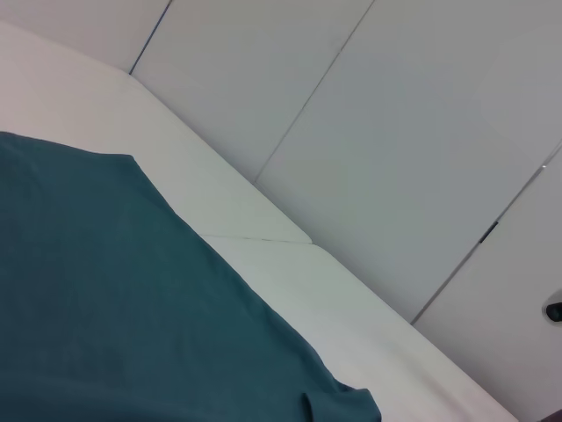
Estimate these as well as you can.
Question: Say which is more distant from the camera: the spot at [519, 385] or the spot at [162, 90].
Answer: spot at [162, 90]

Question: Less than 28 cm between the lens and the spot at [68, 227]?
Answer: no

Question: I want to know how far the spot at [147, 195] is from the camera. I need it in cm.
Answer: 61.9

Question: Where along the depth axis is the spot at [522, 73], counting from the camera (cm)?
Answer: 79.4

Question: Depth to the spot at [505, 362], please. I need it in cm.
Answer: 78.2

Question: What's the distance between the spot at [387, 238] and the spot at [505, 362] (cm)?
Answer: 24.9

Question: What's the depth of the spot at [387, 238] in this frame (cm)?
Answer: 88.1

